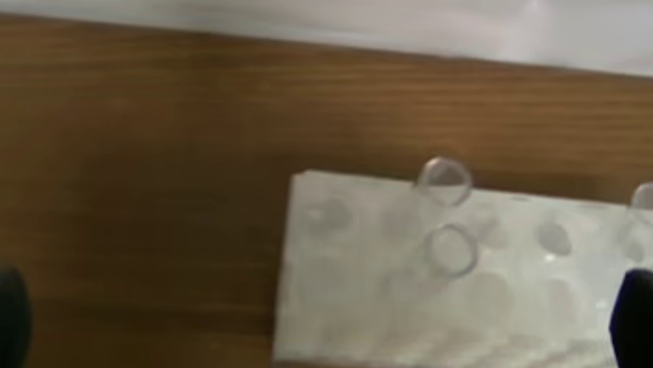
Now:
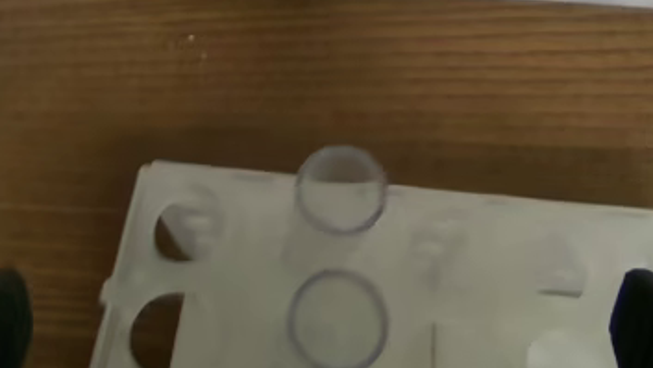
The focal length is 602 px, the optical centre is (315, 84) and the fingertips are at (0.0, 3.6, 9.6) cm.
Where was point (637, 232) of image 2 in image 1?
[600, 217]
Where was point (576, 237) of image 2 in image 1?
[564, 221]
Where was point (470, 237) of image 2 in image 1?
[500, 220]
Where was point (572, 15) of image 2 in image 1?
[549, 76]
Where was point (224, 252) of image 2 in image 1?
[355, 231]
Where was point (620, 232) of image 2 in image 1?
[590, 217]
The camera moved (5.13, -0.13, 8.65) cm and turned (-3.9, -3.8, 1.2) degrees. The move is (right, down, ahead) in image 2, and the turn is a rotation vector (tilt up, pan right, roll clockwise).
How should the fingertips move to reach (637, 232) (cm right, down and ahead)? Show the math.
Same point in image 1: (600, 217)
Lens distortion: small
With the camera's turn undone = (600, 217) rotated by (3.9, 3.8, -1.2) degrees = (649, 172)
Shift in y = 172 - 232 = -60 px
Pixels from centre = 172 - 84 = 88 px
Depth = (focal length * move down - pixels from centre * move ahead) / shift = (602 * (-0.13) - 88 * 8.65) / (-60) = (-78.26 - 761.2) / (-60) = -839.46 / (-60) = 14.0 cm
Right of the camera = (x - centre x) * depth / focal length = (637 - 315) * 14.0 / 602 = 7.5 cm
Down from the camera = (y - centre y) * depth / focal length = (232 - 84) * 14.0 / 602 = 3.4 cm
From the fingertips = (right, down, depth) - fingertips = (7.5, 3.4, 14.0) - (0.0, 3.6, 9.6) = (7.5, -0.2, 4.4) cm
Between the fingers? no
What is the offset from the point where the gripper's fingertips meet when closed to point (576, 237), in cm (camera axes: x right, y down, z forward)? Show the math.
Same point in image 1: (564, 221)
Lens distortion: small
With the camera's turn undone = (564, 221) rotated by (3.9, 3.8, -1.2) degrees = (611, 176)
Shift in y = 176 - 237 = -61 px
Pixels from centre = 176 - 84 = 92 px
Depth = (focal length * move down - pixels from centre * move ahead) / shift = (602 * (-0.13) - 92 * 8.65) / (-61) = (-78.26 - 795.8) / (-61) = -874.06 / (-61) = 14.3 cm
Right of the camera = (x - centre x) * depth / focal length = (576 - 315) * 14.3 / 602 = 6.2 cm
Down from the camera = (y - centre y) * depth / focal length = (237 - 84) * 14.3 / 602 = 3.6 cm
From the fingertips = (right, down, depth) - fingertips = (6.2, 3.6, 14.3) - (0.0, 3.6, 9.6) = (6.2, 0.0, 4.7) cm
Between the fingers? no
